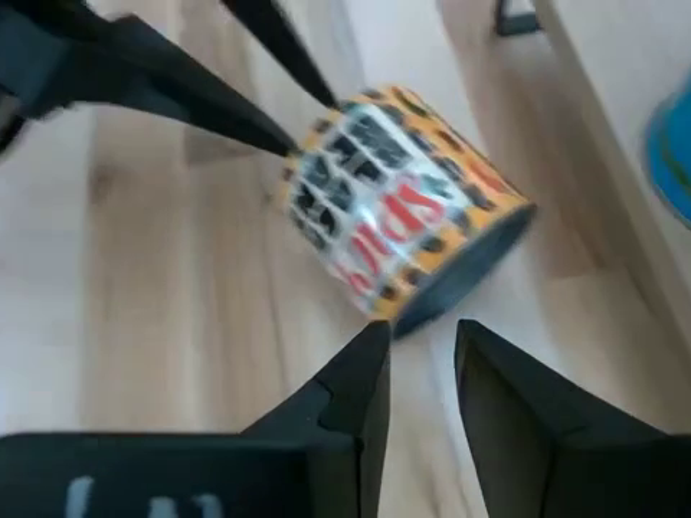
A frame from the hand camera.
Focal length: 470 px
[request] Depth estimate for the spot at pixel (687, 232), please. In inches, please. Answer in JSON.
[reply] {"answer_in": 5}
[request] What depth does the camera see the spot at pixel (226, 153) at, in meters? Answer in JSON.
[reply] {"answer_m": 0.21}
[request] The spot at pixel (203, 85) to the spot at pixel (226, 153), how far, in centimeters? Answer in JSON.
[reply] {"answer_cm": 6}
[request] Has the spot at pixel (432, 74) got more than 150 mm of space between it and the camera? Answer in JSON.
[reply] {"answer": true}
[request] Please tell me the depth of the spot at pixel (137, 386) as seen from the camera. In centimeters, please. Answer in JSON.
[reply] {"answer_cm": 18}
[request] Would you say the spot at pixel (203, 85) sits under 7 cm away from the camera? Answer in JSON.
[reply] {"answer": false}
